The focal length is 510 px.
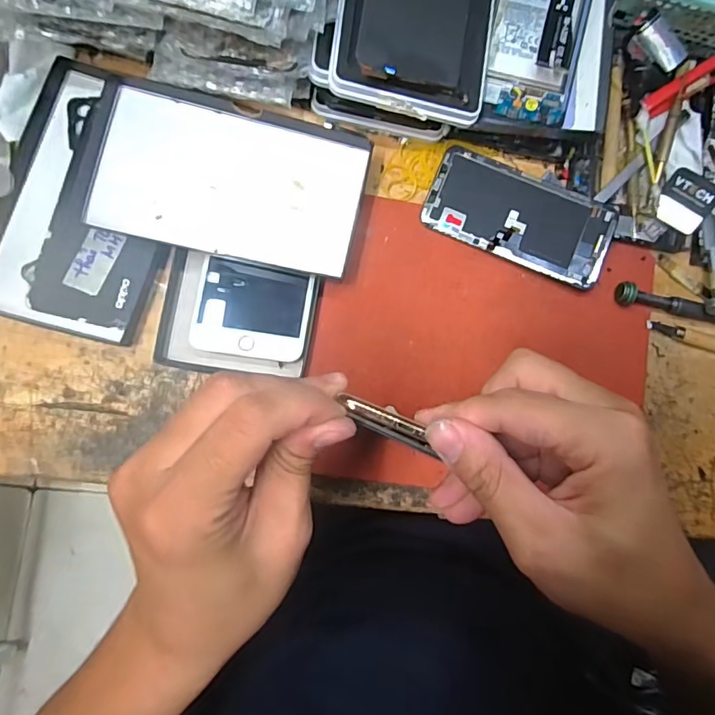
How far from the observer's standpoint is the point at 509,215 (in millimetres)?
368

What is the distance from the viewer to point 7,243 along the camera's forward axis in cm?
36.6

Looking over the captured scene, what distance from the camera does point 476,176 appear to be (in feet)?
1.22

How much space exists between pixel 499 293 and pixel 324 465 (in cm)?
17.7

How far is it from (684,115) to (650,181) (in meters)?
0.06

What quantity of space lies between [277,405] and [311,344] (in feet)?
0.56

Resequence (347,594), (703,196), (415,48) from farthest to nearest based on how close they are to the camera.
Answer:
1. (347,594)
2. (703,196)
3. (415,48)

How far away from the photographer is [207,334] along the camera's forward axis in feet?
1.19

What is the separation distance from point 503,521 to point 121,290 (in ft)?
0.97

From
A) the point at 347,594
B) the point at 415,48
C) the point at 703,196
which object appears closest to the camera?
the point at 415,48

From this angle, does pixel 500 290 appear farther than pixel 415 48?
Yes

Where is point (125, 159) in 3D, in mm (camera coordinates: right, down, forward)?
(-153, -134, 360)

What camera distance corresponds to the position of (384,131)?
380mm

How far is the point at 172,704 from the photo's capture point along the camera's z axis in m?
0.24

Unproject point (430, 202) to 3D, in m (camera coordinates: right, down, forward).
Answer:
(0.057, -0.117, 0.375)

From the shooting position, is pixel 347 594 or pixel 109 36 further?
pixel 347 594

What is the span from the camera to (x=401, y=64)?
319mm

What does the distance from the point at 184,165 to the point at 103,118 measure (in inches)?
2.24

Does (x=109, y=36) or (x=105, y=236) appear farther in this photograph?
(x=105, y=236)

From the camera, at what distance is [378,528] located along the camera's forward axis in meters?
0.52

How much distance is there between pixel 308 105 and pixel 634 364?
31.3cm

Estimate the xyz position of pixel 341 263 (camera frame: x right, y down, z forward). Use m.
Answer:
(-0.008, -0.064, 0.347)

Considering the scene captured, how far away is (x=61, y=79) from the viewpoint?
0.37 m
